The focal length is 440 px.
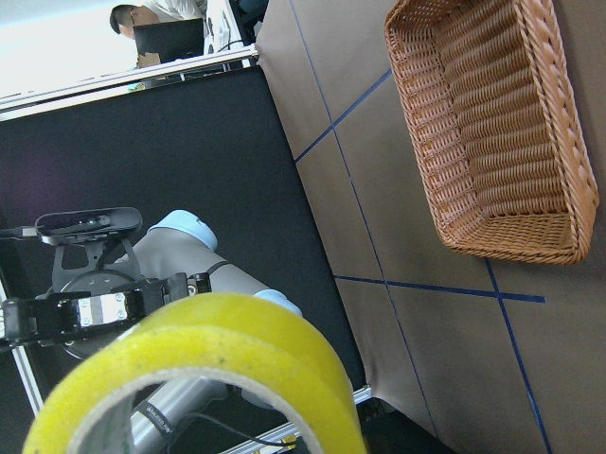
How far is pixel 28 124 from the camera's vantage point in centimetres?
128.9

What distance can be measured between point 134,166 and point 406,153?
91.9 cm

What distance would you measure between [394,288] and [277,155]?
661 mm

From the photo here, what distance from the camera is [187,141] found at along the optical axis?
1.41 meters

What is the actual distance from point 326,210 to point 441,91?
709 mm

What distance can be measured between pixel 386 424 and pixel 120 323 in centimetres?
107.8

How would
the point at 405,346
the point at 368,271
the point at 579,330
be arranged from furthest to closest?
1. the point at 368,271
2. the point at 405,346
3. the point at 579,330

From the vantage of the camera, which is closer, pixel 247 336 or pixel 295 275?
pixel 247 336

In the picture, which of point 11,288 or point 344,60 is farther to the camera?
point 11,288

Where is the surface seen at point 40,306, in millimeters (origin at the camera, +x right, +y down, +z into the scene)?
(-204, 63, 337)

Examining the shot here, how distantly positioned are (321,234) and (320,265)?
11.8 cm

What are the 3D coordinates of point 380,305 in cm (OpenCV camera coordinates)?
(19.8, 21.0, 114.0)

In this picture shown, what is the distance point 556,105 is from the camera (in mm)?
399

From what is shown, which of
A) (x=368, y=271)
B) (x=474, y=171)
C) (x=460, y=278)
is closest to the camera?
(x=474, y=171)

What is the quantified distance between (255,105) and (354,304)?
72.7 centimetres

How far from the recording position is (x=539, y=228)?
51.1 centimetres

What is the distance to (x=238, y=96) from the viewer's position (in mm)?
1452

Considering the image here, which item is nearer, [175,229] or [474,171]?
[175,229]

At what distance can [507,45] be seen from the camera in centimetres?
50.1

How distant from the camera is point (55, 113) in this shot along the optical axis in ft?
4.29

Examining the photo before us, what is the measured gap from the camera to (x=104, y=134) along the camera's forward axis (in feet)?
4.41

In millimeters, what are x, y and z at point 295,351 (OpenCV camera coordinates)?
(-2, 31, 107)

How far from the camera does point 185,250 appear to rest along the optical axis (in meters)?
0.52
